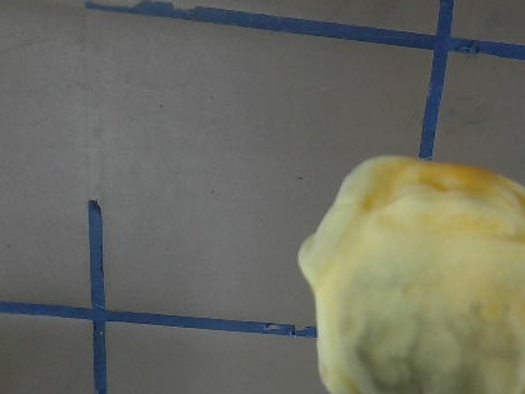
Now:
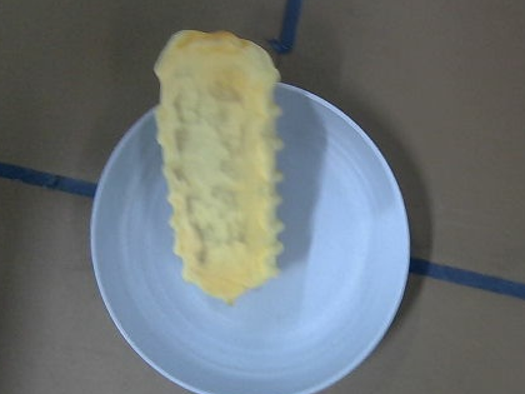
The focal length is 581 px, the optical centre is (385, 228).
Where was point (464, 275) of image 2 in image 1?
[302, 25]
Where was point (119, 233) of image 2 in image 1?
out of view
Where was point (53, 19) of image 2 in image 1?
out of view
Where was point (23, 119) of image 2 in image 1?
out of view
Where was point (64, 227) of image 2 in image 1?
out of view
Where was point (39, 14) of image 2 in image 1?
out of view
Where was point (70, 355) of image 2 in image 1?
out of view
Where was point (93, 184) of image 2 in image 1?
out of view
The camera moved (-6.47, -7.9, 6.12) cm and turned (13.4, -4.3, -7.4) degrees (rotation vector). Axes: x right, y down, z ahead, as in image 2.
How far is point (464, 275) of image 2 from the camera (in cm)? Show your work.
Same point in image 1: (302, 25)
Lens distortion: small
Without the rotation = (302, 25) rotated by (-13.4, 4.3, 7.4) degrees = (366, 163)
Shift in y = 163 - 275 = -112 px
Pixels from centre = 163 - 228 = -65 px
Depth = (focal length · move down - pixels from centre · move ahead) / shift = (581 · (-7.9) - (-65) · 6.12) / (-112) = (-4589.9 - (-397.8)) / (-112) = -4192.1 / (-112) = 37.4 cm
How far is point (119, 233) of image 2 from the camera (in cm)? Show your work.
Same point in image 1: out of view, so can't triangulate
Estimated depth ≈ 36.8 cm
